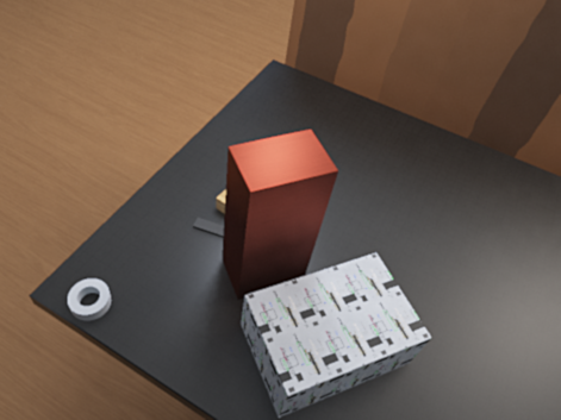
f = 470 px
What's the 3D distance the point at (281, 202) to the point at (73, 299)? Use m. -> 0.340 m
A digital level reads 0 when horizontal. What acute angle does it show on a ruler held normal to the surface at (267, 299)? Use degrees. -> 90°
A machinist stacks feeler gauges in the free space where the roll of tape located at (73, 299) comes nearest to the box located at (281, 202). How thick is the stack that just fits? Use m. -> 0.175 m
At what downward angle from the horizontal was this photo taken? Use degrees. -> 51°
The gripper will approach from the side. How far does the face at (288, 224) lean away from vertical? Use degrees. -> 0°
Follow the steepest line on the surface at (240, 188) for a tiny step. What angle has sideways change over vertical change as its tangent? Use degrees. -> 0°
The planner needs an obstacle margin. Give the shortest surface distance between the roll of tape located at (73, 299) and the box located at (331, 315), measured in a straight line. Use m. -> 0.192 m
